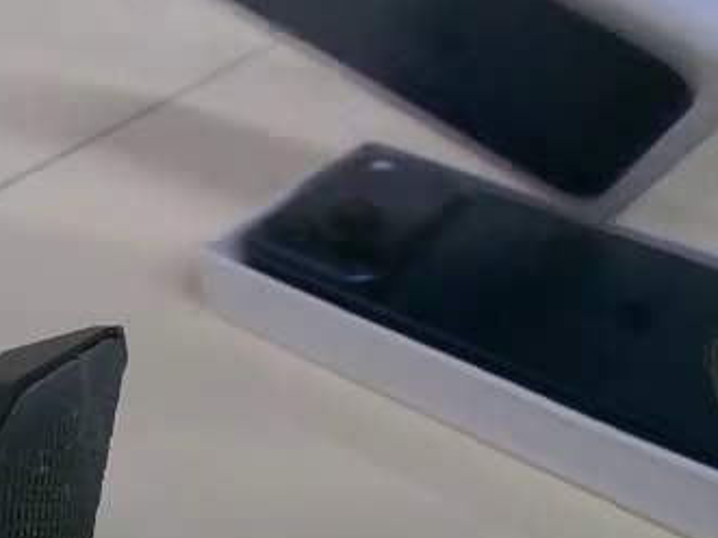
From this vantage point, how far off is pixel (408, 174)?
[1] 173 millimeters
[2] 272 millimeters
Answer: 2
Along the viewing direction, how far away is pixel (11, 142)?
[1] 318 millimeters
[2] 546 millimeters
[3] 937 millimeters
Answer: 1
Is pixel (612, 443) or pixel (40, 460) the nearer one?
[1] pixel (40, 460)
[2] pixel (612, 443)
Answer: 1
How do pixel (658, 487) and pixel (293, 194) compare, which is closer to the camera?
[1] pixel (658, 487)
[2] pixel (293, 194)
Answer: 1
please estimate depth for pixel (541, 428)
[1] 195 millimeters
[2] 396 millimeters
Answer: 1
